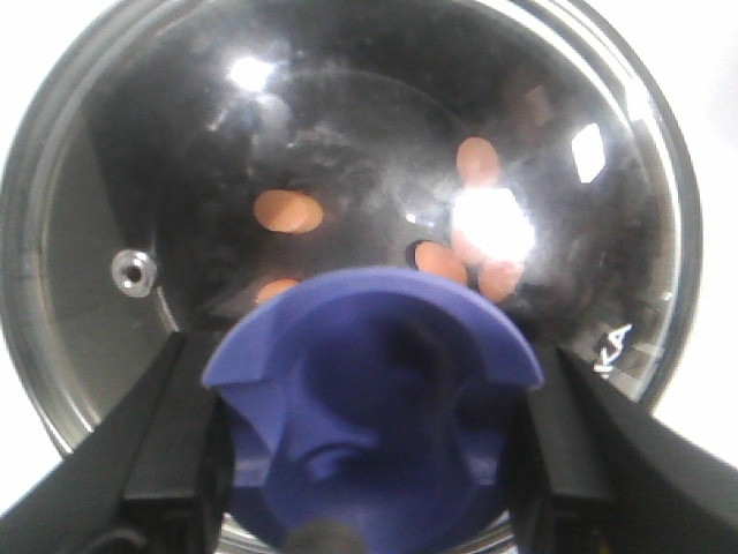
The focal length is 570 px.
### How much further from the camera does pixel (324, 151) appear to be than pixel (84, 146)? Report lengths in millimetres.
72

### How much further from the camera does pixel (446, 195) appear to be than pixel (597, 212)? Report lengths in millimetres.
61

### How much further from the camera does pixel (401, 245) appear to be than pixel (629, 504)? Report lengths in millimetres.
157

### What's the camera depth reading for pixel (44, 534)? Report lengths in millimetres.
66

### Measure how far pixel (597, 212) and pixel (401, 245) are from each other. Report lengths in millimetres.
86

### Please determine how far apart pixel (324, 151) and pixel (84, 146) are. Report lengths in millimetres.
94

### I'd like to know the distance between pixel (44, 534) and pixel (629, 504). Report lengths in millimetres.
73

